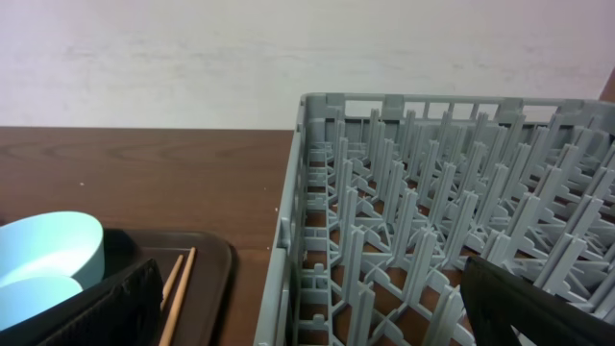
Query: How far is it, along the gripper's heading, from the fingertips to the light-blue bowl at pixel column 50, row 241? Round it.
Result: 0.18 m.
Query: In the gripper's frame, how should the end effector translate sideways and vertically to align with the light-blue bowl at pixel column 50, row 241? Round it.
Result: Left 0.25 m / down 0.12 m.
